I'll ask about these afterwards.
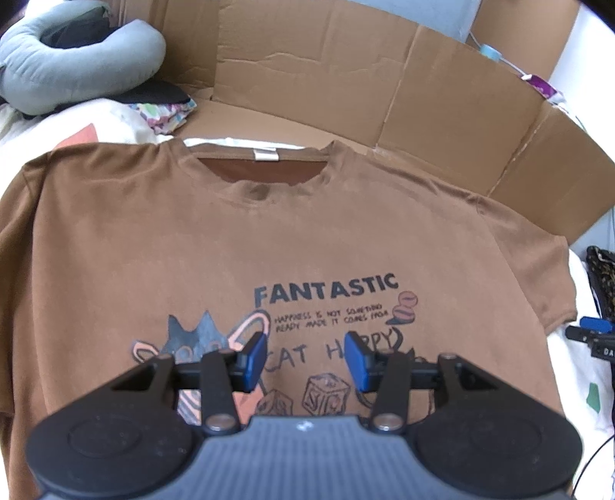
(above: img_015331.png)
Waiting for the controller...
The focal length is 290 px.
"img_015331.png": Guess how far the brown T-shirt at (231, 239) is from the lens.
About 218 mm from the camera.
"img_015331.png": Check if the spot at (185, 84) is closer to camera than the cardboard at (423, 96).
No
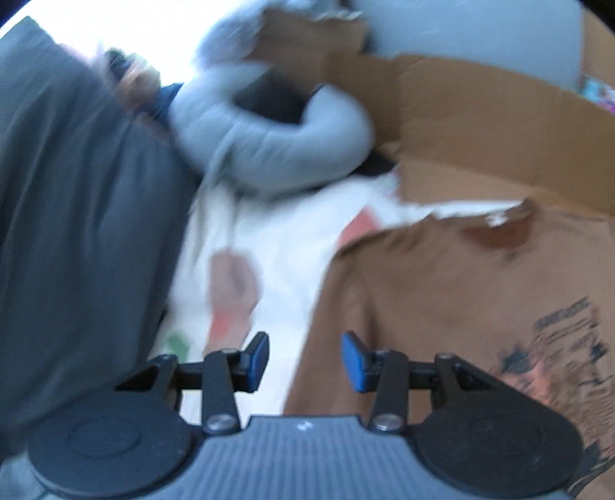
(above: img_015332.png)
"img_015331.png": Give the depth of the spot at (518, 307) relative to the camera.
That's 241 mm.
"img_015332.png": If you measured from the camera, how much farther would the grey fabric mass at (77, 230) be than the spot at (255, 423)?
173 mm, approximately.
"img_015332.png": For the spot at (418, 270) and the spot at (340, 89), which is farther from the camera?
The spot at (340, 89) sits farther back.
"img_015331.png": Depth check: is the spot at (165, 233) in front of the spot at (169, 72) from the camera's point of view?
Yes
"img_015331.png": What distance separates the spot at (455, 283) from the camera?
The camera is 243 mm from the spot at (455, 283).
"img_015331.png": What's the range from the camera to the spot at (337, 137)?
Somewhere near 405 mm.
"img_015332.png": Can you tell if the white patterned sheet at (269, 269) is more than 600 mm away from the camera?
No
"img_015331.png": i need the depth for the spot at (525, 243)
Close to 312 mm.
